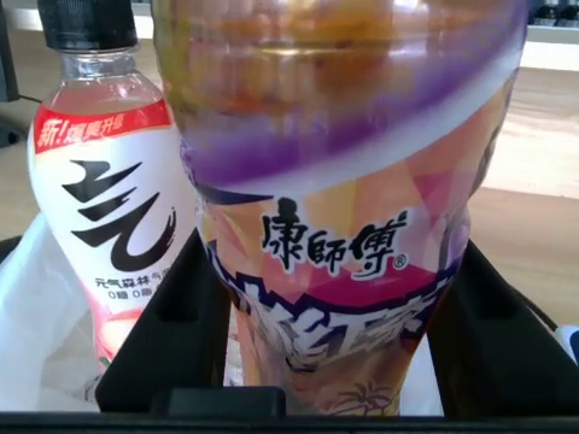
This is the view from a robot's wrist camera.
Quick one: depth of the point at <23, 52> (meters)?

0.451 m

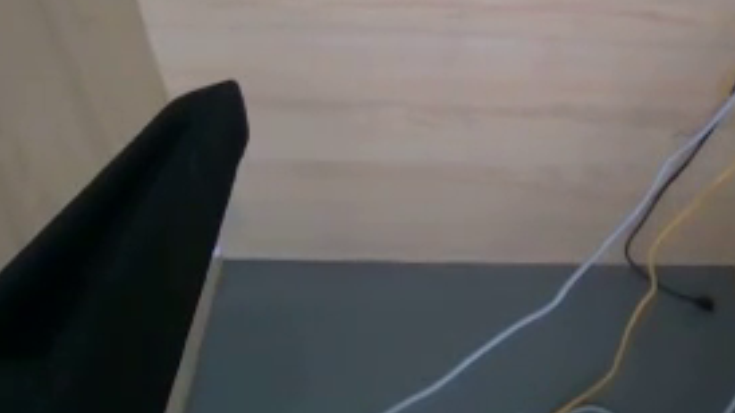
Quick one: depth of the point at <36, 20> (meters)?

0.771 m

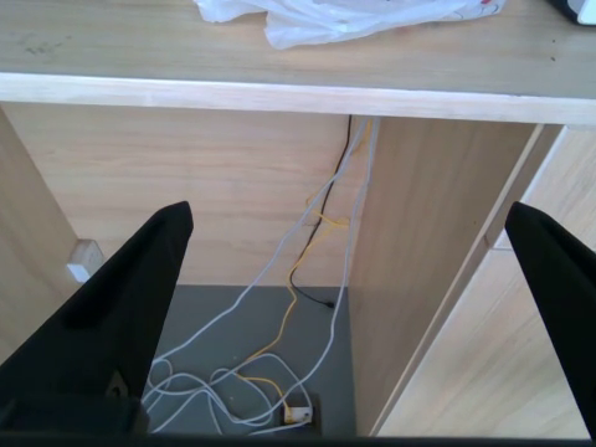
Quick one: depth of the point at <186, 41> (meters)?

0.273 m

